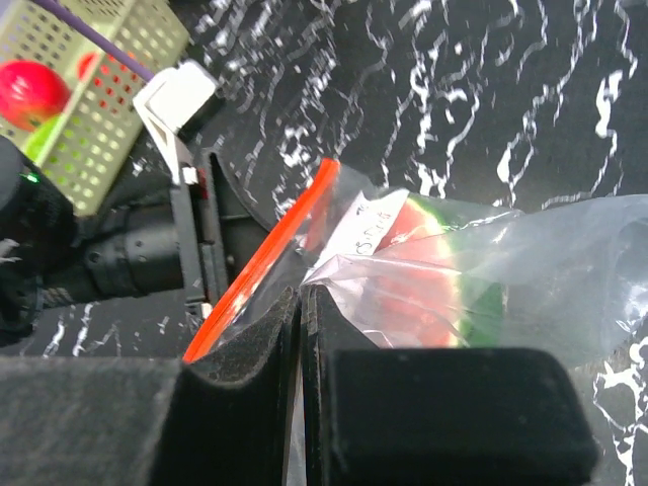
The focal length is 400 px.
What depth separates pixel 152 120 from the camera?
23.7cm

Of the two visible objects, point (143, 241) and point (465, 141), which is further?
point (465, 141)

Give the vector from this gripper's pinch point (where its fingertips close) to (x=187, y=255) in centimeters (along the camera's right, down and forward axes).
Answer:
(-7.0, -1.2, 7.8)

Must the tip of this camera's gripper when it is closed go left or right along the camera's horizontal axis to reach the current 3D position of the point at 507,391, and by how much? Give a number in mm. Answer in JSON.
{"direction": "right", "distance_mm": 23}

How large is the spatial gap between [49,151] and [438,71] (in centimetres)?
36.7

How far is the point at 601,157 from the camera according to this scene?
278 mm

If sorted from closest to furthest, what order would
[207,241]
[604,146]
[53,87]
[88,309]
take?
[207,241]
[604,146]
[88,309]
[53,87]

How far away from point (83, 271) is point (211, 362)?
0.192 m

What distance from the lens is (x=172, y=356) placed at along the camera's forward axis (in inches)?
13.88

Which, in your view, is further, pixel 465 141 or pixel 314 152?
pixel 314 152

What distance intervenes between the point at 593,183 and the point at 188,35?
447 mm

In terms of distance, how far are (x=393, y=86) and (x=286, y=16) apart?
0.165m

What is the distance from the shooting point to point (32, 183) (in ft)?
0.592

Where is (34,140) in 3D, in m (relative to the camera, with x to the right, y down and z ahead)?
(-0.322, -0.118, 0.437)

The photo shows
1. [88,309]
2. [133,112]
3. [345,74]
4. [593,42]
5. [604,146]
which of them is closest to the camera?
[604,146]

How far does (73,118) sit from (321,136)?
24.4 centimetres

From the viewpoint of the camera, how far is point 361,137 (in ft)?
1.152

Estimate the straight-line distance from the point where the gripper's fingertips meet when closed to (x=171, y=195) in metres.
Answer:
0.123

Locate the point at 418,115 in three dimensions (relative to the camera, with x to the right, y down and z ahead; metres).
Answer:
(0.080, -0.111, 0.338)

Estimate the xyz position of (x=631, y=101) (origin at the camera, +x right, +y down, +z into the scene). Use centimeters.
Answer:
(22.0, -10.4, 28.2)

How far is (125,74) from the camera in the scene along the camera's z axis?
412 millimetres

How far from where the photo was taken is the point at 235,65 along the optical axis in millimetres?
433

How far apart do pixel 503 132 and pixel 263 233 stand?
0.680 ft

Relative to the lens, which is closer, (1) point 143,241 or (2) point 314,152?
(1) point 143,241

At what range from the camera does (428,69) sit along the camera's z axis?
348 mm

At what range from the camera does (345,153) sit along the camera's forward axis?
1.155 feet

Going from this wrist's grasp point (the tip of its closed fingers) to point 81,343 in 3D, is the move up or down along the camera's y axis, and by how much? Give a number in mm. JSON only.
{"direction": "down", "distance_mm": 80}
